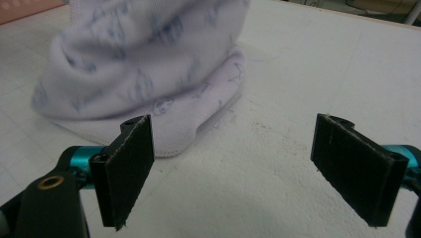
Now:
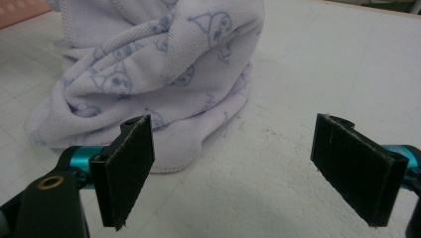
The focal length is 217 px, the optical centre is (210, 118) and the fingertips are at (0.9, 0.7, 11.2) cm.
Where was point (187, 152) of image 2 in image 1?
[182, 138]
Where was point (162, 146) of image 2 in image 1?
[158, 131]
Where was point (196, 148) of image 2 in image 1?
[191, 136]
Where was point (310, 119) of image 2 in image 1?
[298, 115]
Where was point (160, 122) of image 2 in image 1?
[157, 110]
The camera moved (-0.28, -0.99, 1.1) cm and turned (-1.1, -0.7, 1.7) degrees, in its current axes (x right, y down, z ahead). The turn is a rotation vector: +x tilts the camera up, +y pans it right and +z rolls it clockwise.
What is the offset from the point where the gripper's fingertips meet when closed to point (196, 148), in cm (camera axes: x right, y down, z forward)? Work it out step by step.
Same point in image 1: (191, 136)
Lens distortion: small
Without the rotation = (191, 136) rotated by (1.1, 0.7, -1.7) degrees = (194, 132)
Disparity in y = 132 - 148 = -16 px
Pixels from centre = 132 - 118 = 14 px
Depth = (focal length * move down - pixels from centre * move ahead) / disparity = (217 * (-0.99) - 14 * 1.1) / (-16) = (-214.83 - 15.4) / (-16) = -230.23 / (-16) = 14.4 cm
Right of the camera = (x - centre x) * depth / focal length = (196 - 210) * 14.4 / 217 = -0.9 cm
Down from the camera = (y - centre y) * depth / focal length = (148 - 118) * 14.4 / 217 = 2.0 cm
Offset = (right, down, depth) - fingertips = (-0.9, 2.0, 14.4) - (0.9, 0.7, 11.2) = (-1.8, 1.3, 3.2) cm
Would closing now pinch that exact spot? no
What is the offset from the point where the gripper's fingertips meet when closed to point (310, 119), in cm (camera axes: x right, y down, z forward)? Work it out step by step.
Same point in image 1: (298, 115)
Lens distortion: small
Without the rotation = (298, 115) rotated by (1.1, 0.7, -1.7) degrees = (301, 108)
Disparity in y = 108 - 119 = -11 px
Pixels from centre = 108 - 118 = -10 px
Depth = (focal length * move down - pixels from centre * move ahead) / disparity = (217 * (-0.99) - (-10) * 1.1) / (-11) = (-214.83 - (-11)) / (-11) = -203.83 / (-11) = 18.5 cm
Right of the camera = (x - centre x) * depth / focal length = (310 - 210) * 18.5 / 217 = 8.5 cm
Down from the camera = (y - centre y) * depth / focal length = (119 - 118) * 18.5 / 217 = 0.1 cm
Offset = (right, down, depth) - fingertips = (8.5, 0.1, 18.5) - (0.9, 0.7, 11.2) = (7.6, -0.6, 7.3) cm
Would closing now pinch that exact spot? no
